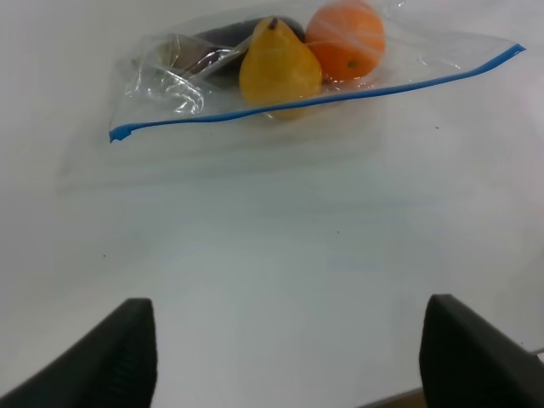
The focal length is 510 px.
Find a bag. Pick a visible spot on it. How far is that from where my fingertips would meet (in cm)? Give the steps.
Where the fingertips would meet: at (291, 332), depth ~ 12.4 cm
Bag: at (280, 71), depth ~ 44.4 cm
Forward = object depth - fingertip depth = 44.4 - 12.4 = 32.0 cm
Right of the fingertips ~ 0.0 cm
Down from the fingertips ~ -14.7 cm
Total distance = sqrt(forward**2 + right**2 + down**2) = sqrt(32.0**2 + 0.0**2 + (-14.7)**2) = 35.2 cm
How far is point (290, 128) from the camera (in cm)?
49.1
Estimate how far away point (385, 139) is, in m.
0.489
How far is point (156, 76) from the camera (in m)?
0.503
